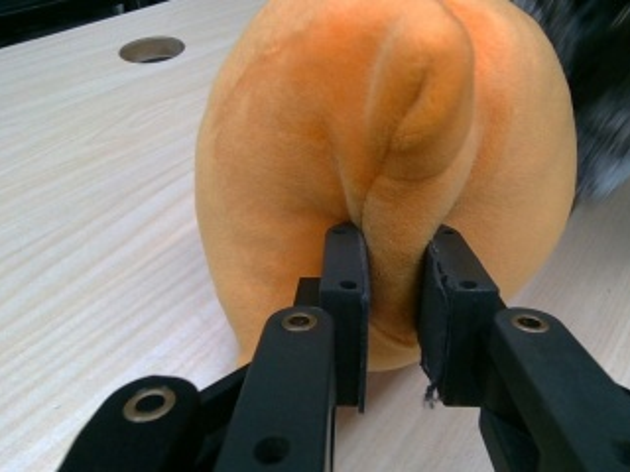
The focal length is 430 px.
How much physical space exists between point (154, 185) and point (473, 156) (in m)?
0.183

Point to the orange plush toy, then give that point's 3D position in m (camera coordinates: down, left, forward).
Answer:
[378, 148], at (-0.020, -0.015, 0.096)

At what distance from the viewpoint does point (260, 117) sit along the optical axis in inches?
4.26

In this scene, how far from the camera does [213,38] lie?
0.363 m

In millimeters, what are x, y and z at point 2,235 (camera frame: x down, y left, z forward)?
(0, 144, 210)

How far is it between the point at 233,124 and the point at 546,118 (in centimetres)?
7.9

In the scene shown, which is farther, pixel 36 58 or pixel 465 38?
pixel 36 58

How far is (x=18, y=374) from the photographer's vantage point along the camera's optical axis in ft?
0.532

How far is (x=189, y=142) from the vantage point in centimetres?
25.9

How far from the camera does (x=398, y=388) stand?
0.153m

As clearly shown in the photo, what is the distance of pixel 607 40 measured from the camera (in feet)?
0.481

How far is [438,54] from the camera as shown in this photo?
0.233ft

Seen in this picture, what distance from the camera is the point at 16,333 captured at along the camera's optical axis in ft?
0.571

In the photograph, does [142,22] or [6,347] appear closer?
[6,347]

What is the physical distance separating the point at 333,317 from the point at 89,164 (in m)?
0.220

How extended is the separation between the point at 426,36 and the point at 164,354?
0.474 ft

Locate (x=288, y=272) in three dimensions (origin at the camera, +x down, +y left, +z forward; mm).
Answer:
(9, 6, 108)
